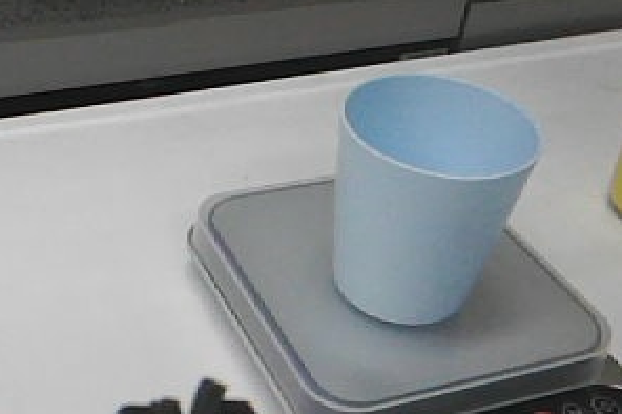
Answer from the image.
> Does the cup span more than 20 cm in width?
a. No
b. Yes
a. No
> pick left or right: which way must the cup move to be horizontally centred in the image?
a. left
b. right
a. left
